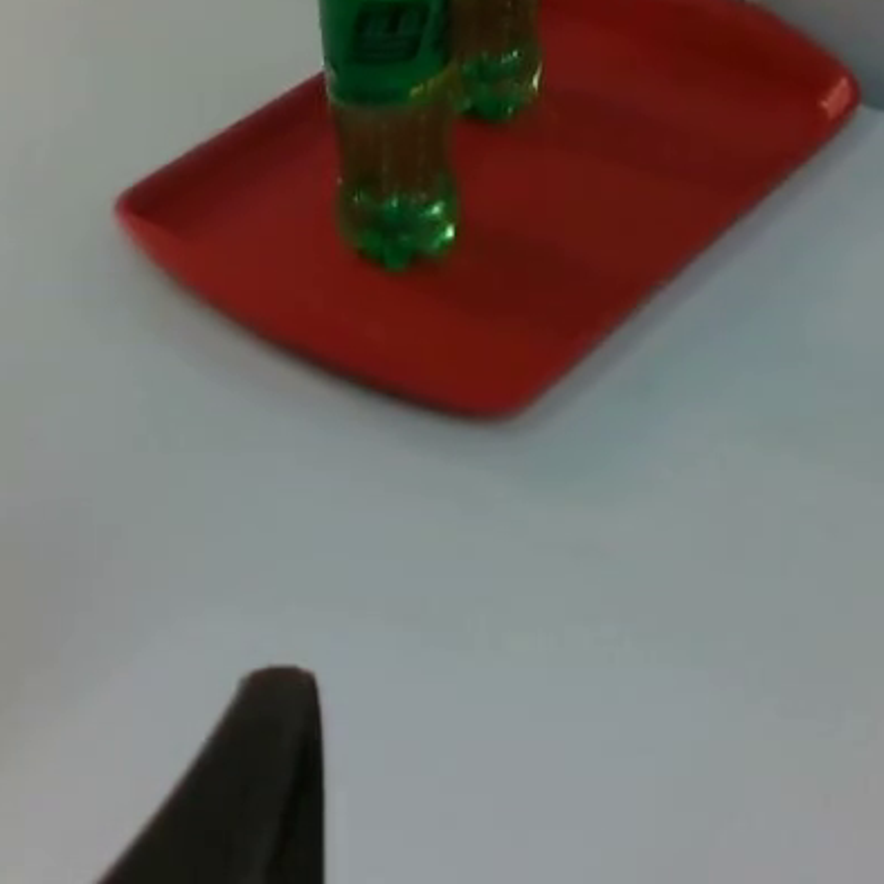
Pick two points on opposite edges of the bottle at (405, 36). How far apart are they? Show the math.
Real size ≈ 5.6 cm
Endpoints: (323, 37), (451, 36)
Apparent size = √((451 - 323)² + (37 - 36)²) = 128 px
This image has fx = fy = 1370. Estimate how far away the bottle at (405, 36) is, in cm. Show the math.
Distance = focal length · real size / apparent size = 1370 · 5.6 / 128 = 59.9 cm
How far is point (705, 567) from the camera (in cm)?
53.1
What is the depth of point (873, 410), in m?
0.593
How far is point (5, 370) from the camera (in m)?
0.638
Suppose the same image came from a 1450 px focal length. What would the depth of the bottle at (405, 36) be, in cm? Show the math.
Distance = focal length · real size / apparent size = 1450 · 5.6 / 128 = 63.4 cm
